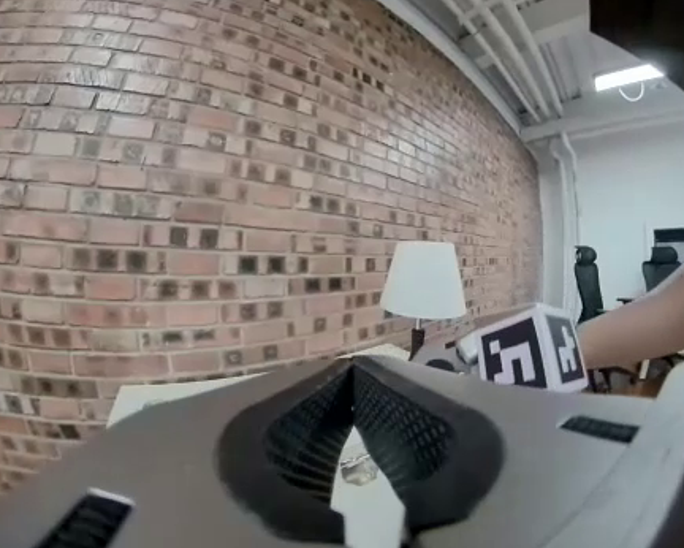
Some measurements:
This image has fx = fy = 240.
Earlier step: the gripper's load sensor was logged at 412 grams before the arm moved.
distance from camera to the spot at 423,282?
526 mm
Distance of the spot at pixel 265,159 from the lens?
557 mm
Any idea how far the spot at 423,282 is from the spot at pixel 276,46?
798 mm
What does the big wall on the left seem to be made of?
It seems to be made of reddish bricks, some with dark patches.
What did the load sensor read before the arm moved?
412 grams
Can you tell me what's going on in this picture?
A gripper with dark, ridged fingers points toward a white surface beside a brick wall, with a white-shaded lamp, a cube with black-and-white markers, someone's arm and office chairs beyond.
Estimate the distance that separates the spot at pixel 547,137 and the spot at pixel 173,125.
2908 mm
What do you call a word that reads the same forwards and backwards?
A word that reads the same both ways is called a palindrome.
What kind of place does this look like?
An indoor office or workspace
